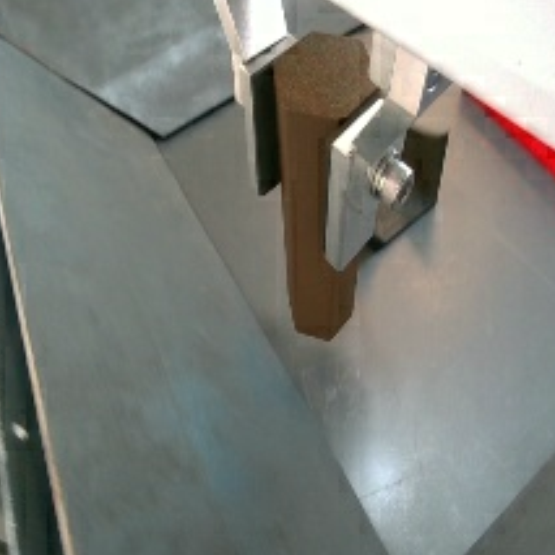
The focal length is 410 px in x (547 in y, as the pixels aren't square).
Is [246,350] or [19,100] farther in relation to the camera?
[19,100]

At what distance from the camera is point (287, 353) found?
384 millimetres

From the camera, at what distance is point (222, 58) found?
58.4 cm

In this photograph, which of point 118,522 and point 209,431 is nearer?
point 118,522

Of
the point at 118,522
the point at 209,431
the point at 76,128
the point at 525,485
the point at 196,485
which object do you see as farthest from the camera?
the point at 76,128

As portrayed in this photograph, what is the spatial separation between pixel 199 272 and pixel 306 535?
210mm

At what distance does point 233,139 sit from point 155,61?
0.440 feet

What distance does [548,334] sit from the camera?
35.7 cm

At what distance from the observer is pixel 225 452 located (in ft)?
0.865

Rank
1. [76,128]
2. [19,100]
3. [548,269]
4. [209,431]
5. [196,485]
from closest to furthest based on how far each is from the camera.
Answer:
[196,485]
[209,431]
[548,269]
[19,100]
[76,128]

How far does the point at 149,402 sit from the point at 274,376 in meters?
0.121

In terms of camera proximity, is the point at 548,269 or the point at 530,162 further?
the point at 530,162

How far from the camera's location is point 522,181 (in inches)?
17.65

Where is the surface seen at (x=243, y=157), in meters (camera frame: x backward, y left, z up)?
(-0.530, 0.044, 0.116)

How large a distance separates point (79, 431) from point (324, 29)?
56.2 cm

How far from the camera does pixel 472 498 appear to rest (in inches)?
11.90

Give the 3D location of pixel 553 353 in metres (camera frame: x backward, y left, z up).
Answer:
(-0.348, -0.244, -0.050)

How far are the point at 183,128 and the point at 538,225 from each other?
451 millimetres

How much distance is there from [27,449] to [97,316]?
0.266 feet

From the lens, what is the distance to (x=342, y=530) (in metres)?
0.275

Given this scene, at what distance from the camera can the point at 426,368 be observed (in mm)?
357

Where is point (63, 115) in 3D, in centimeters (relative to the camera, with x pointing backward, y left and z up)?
(-45.7, 23.7, 13.5)

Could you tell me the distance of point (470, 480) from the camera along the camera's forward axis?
30.8cm
